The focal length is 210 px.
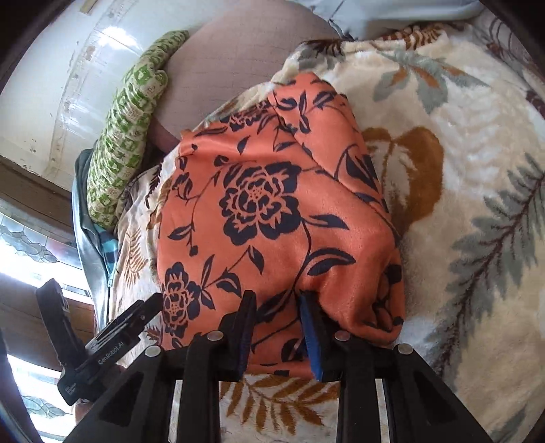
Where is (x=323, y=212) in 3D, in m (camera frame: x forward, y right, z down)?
(0.122, 0.028, -0.016)

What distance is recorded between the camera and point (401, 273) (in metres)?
0.107

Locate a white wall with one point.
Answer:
(51,85)

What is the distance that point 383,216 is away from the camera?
0.106 meters

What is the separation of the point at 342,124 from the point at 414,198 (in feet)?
0.245

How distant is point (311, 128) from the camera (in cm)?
13.9

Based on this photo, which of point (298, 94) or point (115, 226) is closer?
point (298, 94)

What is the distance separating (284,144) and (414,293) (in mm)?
143

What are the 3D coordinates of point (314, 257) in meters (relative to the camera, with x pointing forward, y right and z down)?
(0.118, 0.022, 0.010)

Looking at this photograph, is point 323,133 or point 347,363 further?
point 323,133

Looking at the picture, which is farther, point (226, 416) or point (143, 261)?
point (143, 261)

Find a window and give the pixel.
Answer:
(27, 266)

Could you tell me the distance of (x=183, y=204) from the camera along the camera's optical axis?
0.655 ft

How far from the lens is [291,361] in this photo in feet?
0.378

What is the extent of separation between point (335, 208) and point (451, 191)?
0.098 meters

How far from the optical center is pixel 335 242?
115 mm

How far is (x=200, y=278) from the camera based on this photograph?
0.530ft

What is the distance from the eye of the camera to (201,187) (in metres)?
0.195

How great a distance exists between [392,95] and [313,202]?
173mm
